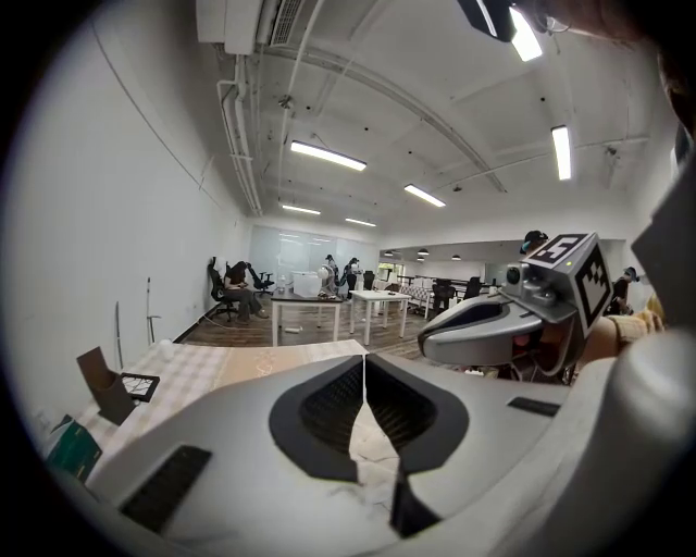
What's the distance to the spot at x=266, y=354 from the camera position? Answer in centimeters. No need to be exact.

The depth is 59 cm.

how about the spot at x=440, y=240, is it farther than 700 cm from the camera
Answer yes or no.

no

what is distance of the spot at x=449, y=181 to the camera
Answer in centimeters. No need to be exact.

343 cm, roughly.

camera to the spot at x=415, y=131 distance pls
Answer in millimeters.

Around 2140 mm.

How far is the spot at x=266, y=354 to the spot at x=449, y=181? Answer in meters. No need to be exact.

Approximately 4.61 m.

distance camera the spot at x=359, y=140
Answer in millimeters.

Approximately 2562 mm.

